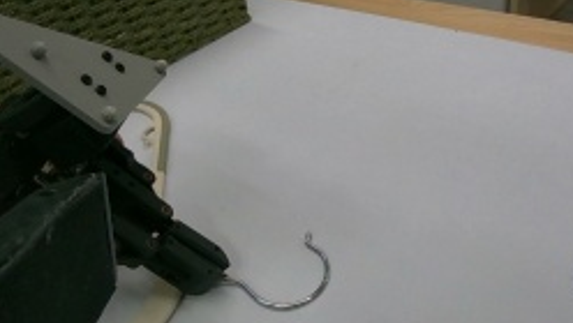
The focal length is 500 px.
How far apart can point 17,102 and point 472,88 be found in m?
0.31

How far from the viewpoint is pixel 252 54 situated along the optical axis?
19.93 inches

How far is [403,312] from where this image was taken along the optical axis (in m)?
0.25

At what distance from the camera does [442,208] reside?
299mm

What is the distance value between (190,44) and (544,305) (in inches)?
16.17

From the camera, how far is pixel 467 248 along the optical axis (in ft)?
0.90

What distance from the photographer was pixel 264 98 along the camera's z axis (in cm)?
43.6

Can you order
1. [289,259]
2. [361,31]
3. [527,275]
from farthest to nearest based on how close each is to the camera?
1. [361,31]
2. [289,259]
3. [527,275]

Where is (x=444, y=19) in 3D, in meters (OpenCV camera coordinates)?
(0.170, -0.153, 0.533)

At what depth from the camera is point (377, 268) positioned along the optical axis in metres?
0.27

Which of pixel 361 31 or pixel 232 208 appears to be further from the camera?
pixel 361 31

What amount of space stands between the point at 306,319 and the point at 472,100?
22.1 centimetres

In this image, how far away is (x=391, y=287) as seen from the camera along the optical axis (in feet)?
0.86

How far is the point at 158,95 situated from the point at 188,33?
8.7 cm

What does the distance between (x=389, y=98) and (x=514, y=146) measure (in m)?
0.11

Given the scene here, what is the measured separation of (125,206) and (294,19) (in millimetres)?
356

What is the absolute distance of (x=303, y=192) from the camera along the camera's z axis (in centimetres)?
33.2

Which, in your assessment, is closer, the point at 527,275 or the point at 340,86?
the point at 527,275

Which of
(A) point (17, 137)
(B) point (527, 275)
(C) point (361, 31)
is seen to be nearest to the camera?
(A) point (17, 137)

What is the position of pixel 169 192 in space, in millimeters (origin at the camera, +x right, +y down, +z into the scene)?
(-82, 22, 357)

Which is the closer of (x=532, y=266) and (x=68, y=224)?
(x=68, y=224)

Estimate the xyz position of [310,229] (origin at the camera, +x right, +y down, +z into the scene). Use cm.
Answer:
(1.5, 4.1, 30.5)

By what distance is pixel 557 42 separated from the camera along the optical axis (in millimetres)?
459
